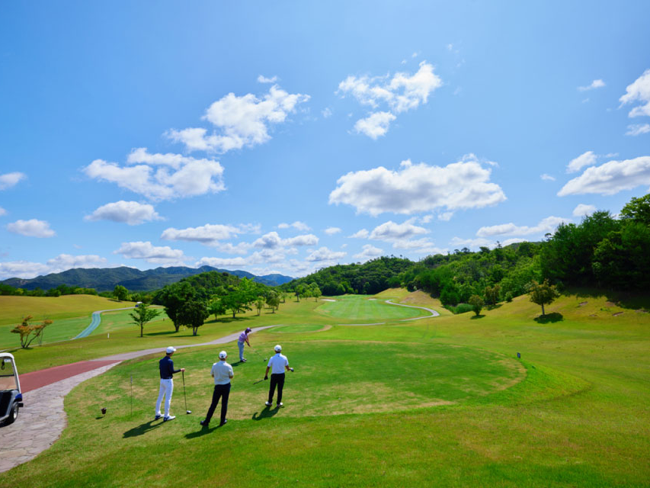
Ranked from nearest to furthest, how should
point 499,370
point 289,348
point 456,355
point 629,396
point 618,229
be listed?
point 629,396 → point 499,370 → point 456,355 → point 289,348 → point 618,229

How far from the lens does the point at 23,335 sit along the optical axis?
3128 cm

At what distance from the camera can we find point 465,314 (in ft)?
191

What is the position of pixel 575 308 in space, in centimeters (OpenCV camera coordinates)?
(3793, 985, 4389)

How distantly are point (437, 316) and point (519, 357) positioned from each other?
5178 cm

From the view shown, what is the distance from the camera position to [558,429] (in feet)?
28.6

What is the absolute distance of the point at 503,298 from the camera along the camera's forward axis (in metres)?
70.4

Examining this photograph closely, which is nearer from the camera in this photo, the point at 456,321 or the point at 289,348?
the point at 289,348

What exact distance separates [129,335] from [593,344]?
54997mm

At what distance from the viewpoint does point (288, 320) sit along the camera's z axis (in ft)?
186

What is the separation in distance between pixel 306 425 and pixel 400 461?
133 inches

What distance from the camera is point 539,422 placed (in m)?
9.30

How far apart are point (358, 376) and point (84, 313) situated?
92.6 meters

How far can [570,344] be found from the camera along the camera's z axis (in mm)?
28291

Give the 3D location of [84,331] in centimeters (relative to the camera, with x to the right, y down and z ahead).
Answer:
(-4188, 1540, 5295)

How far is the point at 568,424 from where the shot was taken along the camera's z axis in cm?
917

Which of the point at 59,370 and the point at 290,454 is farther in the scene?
the point at 59,370

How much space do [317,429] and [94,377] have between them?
15.0 meters

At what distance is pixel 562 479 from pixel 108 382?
62.0 ft

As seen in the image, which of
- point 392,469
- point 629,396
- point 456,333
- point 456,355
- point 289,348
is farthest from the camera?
point 456,333

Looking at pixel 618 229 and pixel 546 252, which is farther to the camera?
pixel 546 252

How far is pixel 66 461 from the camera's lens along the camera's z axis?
7.70 m

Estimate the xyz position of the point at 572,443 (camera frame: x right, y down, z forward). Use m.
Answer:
(6.64, 5.36, 7.77)
